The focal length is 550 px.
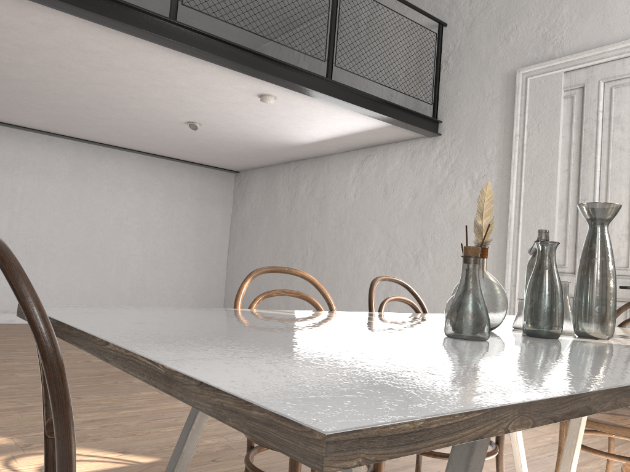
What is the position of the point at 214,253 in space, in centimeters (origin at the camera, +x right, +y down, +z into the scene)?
(-160, 20, 866)

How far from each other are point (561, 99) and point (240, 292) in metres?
4.01

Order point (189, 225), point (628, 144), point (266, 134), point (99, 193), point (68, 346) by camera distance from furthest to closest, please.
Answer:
point (189, 225)
point (99, 193)
point (266, 134)
point (68, 346)
point (628, 144)

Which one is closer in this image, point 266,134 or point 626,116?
point 626,116

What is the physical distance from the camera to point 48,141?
7.13m

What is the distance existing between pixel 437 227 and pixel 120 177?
4599 mm

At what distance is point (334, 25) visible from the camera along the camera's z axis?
188 inches

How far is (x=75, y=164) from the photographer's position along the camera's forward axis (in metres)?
7.34

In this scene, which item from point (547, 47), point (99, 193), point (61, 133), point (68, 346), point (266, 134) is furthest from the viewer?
point (99, 193)

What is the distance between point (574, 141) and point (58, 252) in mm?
6242

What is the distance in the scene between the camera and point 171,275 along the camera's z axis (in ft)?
26.9

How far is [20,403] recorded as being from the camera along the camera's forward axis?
325cm

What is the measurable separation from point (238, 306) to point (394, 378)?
45.6 inches

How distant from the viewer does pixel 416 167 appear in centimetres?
591

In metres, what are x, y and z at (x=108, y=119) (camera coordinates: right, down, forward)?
(-2.32, -1.36, 6.13)

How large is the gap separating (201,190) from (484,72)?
476 cm

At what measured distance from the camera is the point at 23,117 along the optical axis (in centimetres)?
632

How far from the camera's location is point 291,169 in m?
7.69

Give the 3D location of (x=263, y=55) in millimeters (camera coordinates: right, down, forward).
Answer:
(-402, -1456, 4272)

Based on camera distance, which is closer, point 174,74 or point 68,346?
point 174,74

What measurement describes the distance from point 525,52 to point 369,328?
4561mm

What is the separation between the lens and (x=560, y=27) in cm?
478

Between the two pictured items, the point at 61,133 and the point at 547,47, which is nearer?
the point at 547,47
